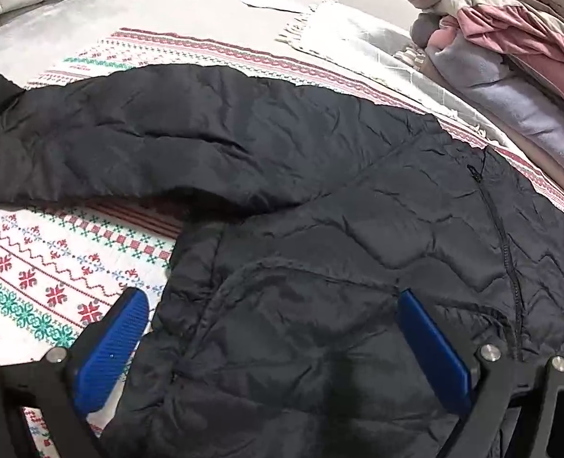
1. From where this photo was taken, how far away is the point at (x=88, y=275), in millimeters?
165 millimeters.
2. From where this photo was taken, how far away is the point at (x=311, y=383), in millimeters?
140 millimeters.
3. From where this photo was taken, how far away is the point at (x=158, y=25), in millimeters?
406 millimeters.
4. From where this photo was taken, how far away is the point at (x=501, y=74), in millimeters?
413 millimeters.
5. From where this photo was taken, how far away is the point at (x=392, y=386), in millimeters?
143 millimeters.
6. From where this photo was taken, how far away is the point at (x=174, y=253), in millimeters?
168 millimeters.
